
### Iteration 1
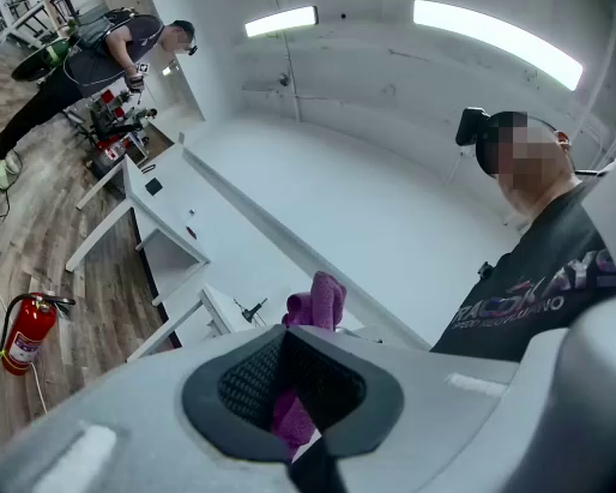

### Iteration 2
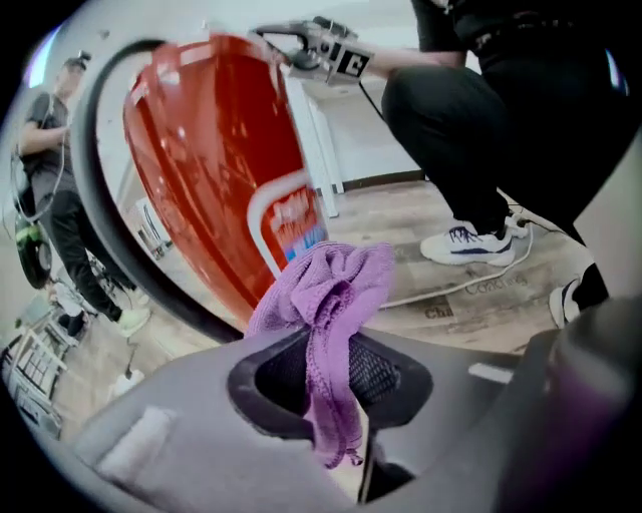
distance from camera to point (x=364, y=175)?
1.12 m
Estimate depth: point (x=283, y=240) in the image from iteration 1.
1.63 m
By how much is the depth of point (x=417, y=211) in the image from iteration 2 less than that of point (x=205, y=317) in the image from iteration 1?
0.66 m
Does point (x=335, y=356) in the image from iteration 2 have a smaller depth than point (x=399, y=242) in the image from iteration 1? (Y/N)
Y
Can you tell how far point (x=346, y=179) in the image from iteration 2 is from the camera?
1.17 m
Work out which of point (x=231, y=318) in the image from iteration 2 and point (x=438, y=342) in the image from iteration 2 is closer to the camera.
point (x=438, y=342) in the image from iteration 2
